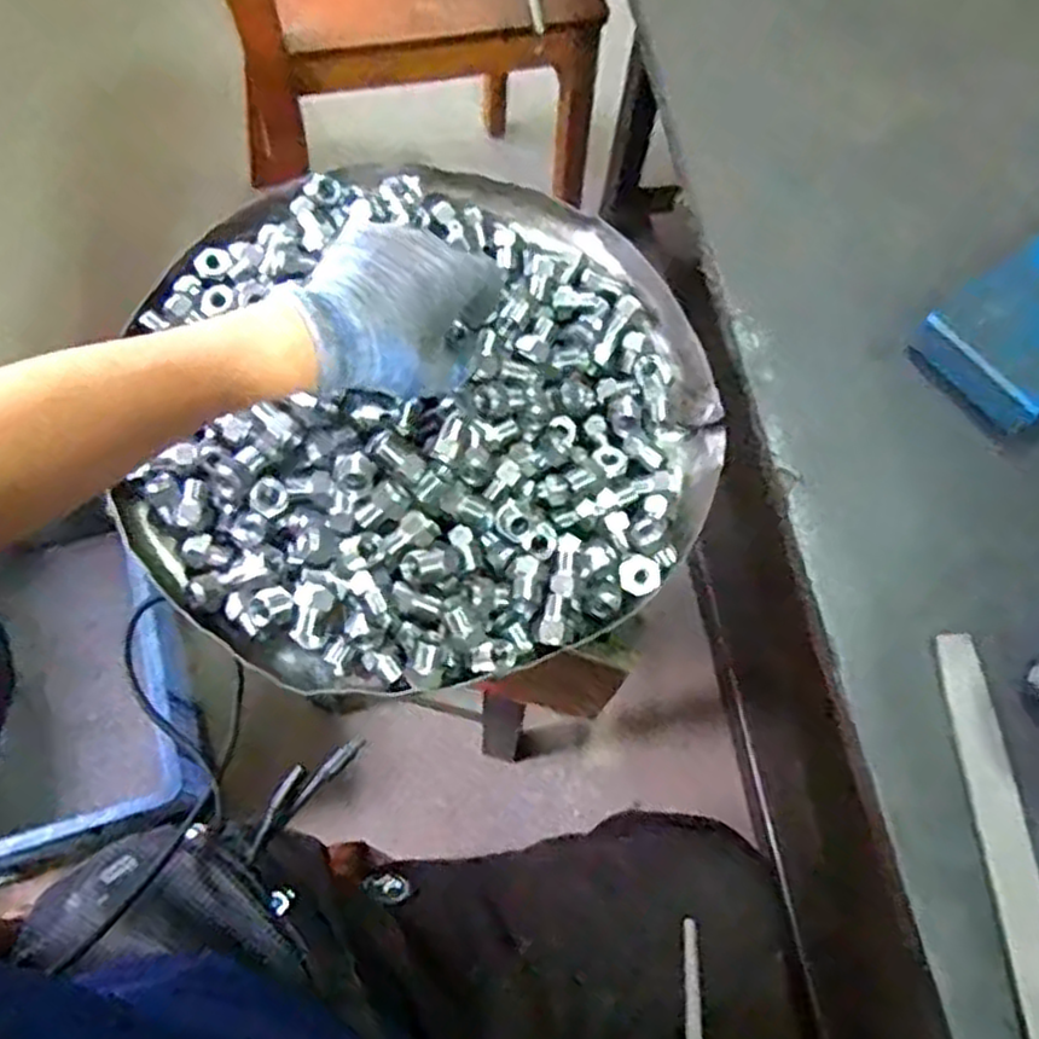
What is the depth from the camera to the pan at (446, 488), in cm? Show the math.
Edge pixels: (115, 488), (716, 485)
Real size across the line of sight ≈ 38.1 cm
Size in the image = sqrt((716 - 115)^2 + (488 - 485)^2) = 601 px
Focal length ≈ 870 px
Distance = focal length * real size / size in the image = 870 * 38.1 / 601 = 55.2 cm
